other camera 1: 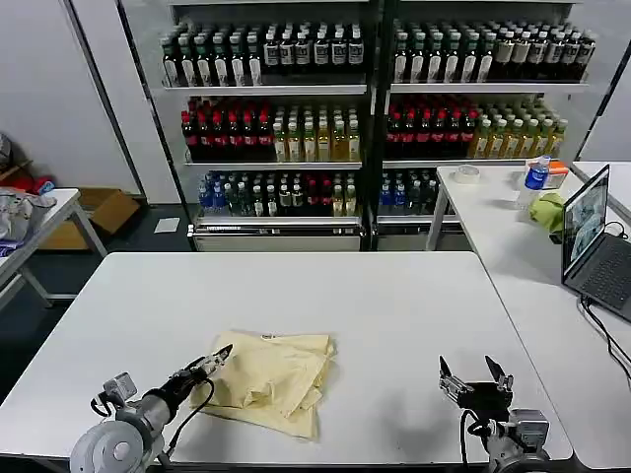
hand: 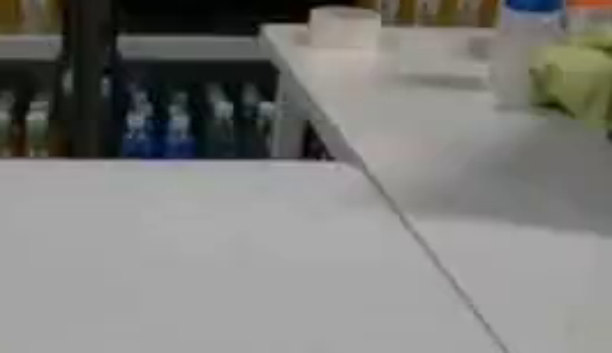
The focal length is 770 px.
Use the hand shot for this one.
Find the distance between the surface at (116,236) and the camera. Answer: 505 mm.
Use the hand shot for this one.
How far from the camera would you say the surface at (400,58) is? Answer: 1071 mm.
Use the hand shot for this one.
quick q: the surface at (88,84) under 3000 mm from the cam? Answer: Yes.
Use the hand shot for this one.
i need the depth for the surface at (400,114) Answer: 846 mm.
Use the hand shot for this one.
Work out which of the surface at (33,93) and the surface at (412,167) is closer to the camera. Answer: The surface at (412,167).
